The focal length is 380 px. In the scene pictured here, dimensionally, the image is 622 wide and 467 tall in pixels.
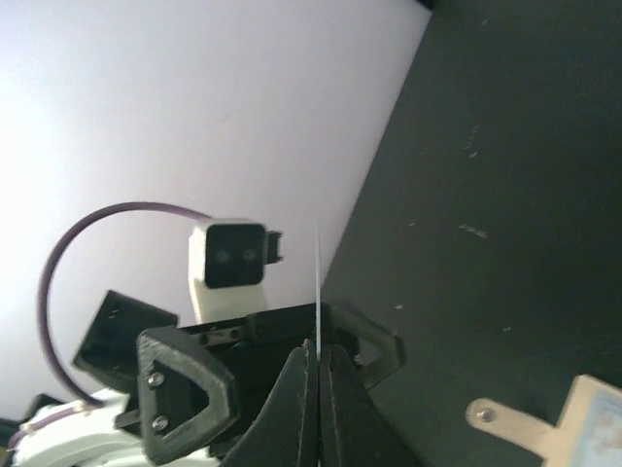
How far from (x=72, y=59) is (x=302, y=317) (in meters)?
0.626

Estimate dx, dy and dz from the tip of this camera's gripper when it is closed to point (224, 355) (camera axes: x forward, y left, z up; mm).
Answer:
(105, 46, -31)

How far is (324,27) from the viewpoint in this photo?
28.40 inches

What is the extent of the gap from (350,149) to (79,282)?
0.552 metres

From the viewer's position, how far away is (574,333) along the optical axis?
0.879 ft

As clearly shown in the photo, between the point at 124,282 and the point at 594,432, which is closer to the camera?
the point at 594,432

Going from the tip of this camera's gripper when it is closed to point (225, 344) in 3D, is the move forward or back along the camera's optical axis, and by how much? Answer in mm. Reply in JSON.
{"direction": "forward", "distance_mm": 110}

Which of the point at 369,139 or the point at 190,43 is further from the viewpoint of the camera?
the point at 369,139

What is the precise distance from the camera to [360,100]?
75.6cm

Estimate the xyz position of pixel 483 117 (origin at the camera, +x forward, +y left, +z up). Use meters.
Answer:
(0.453, -0.211, 0.141)

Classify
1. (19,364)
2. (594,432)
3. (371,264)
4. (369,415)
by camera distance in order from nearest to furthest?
(369,415)
(594,432)
(371,264)
(19,364)

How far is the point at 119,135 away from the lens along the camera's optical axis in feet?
2.097

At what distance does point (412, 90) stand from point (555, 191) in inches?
15.47

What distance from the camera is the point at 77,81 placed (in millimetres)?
612

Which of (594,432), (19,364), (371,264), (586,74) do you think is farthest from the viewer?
(19,364)

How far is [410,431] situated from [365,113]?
586 mm

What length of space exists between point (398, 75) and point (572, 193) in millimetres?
547

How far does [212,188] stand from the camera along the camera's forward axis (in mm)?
694

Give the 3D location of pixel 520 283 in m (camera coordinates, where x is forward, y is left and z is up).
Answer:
(0.323, -0.183, -0.042)

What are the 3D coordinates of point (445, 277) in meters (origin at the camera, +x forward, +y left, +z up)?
(0.410, -0.150, -0.046)

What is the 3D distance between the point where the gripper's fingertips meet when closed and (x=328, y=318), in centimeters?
11.9

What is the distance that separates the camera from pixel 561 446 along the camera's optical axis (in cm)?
24.6

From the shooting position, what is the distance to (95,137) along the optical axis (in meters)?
0.628

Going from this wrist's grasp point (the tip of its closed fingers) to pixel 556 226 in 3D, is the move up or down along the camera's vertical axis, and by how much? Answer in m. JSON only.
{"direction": "up", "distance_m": 0.040}

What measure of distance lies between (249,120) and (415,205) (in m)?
0.357

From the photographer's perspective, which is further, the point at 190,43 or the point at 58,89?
the point at 190,43

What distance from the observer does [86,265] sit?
2.118 feet
